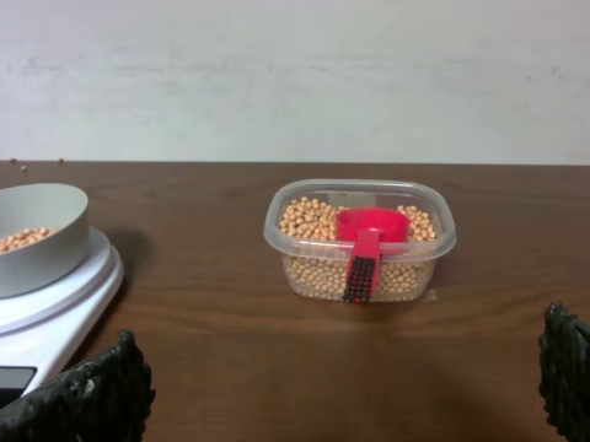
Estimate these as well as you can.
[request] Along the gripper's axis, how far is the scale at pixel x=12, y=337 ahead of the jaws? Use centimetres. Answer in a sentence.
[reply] Along the gripper's pointing direction, the scale at pixel x=12, y=337 lies ahead of the fingertips by 15.2 centimetres.
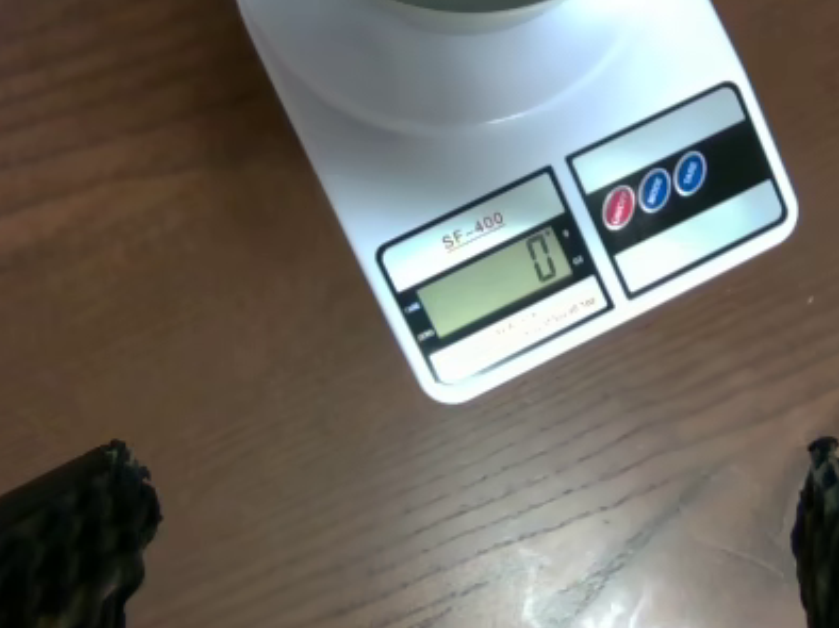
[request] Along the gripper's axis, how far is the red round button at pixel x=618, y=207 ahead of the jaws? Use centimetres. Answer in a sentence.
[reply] Along the gripper's pointing direction, the red round button at pixel x=618, y=207 lies ahead of the fingertips by 15.5 centimetres.
